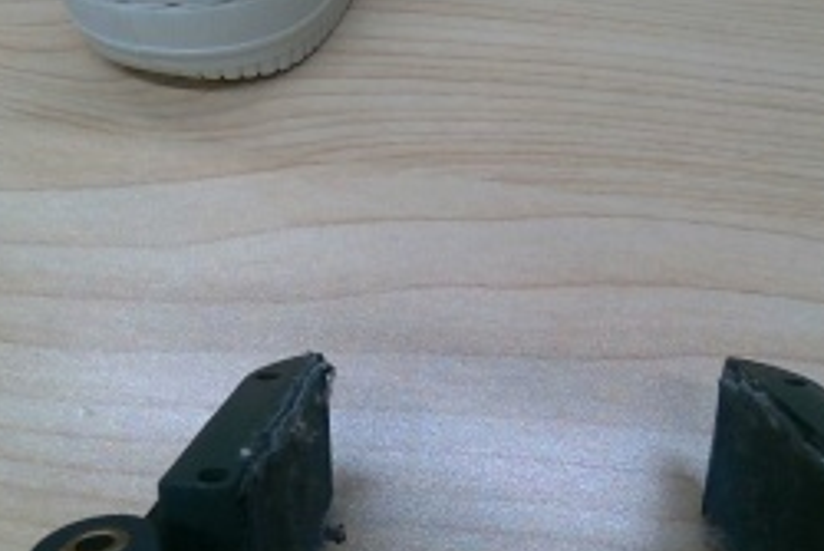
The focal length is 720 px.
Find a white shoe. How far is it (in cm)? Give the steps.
Position in the image: (176, 31)
Edges: (87, 34), (327, 34)
Size in pixels = 327 - 87 = 240 px
Physical size ≈ 4.8 cm
Depth = focal length × physical size / size in pixels = 720 × 4.8 / 240 = 14.4 cm
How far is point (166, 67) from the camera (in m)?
0.144
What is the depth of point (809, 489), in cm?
7.2
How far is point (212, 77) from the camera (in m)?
0.147
